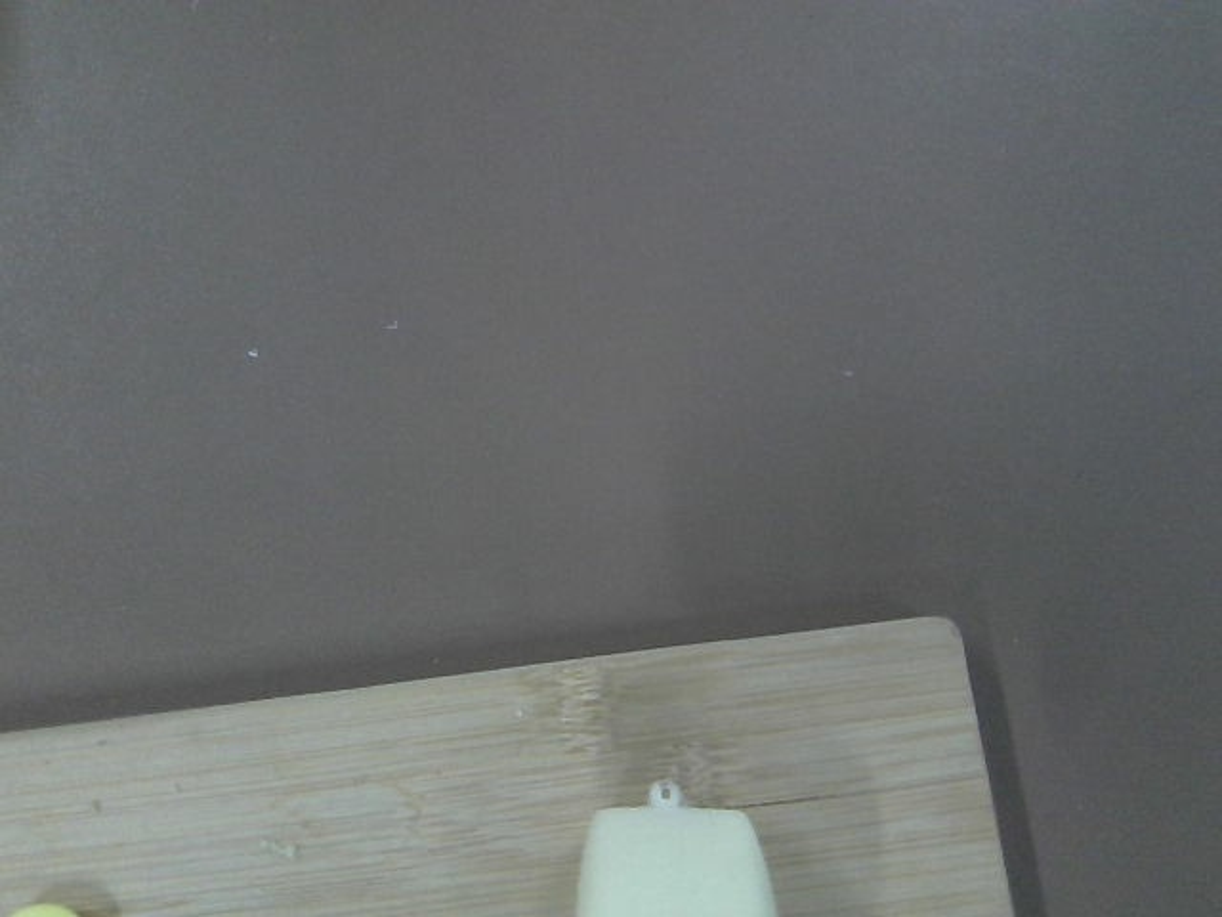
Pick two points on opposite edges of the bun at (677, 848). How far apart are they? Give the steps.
True size: about 3.2 cm
Edges: (583, 848), (762, 848)
Size in the image = 762 - 583 = 179 px
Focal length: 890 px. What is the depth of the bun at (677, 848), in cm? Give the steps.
Depth = focal length * true size / size in the image = 890 * 3.2 / 179 = 15.9 cm
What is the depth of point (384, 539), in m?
0.217
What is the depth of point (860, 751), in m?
0.190
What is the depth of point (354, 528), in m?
0.218
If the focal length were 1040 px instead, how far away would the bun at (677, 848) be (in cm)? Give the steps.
Depth = focal length * true size / size in the image = 1040 * 3.2 / 179 = 18.6 cm
